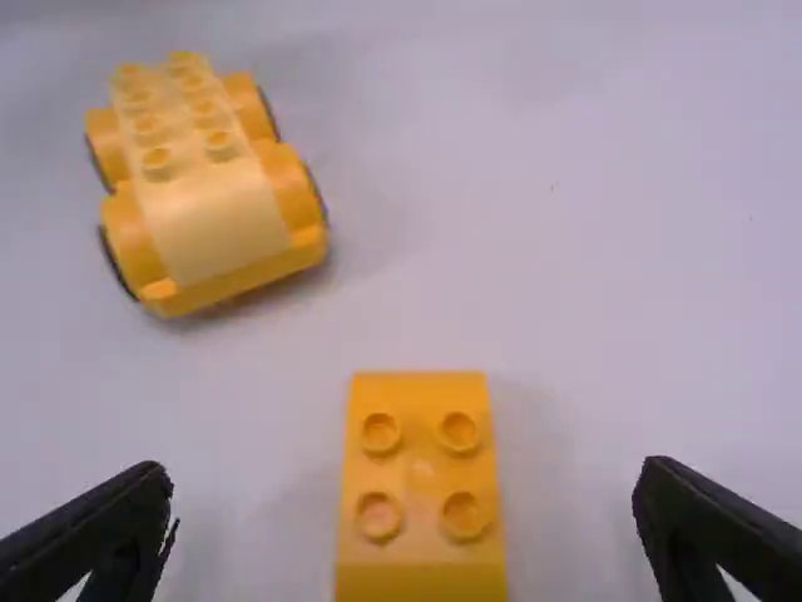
The lateral shift required before the jaws line up with the yellow block at (421, 526) is 0.1 in right.
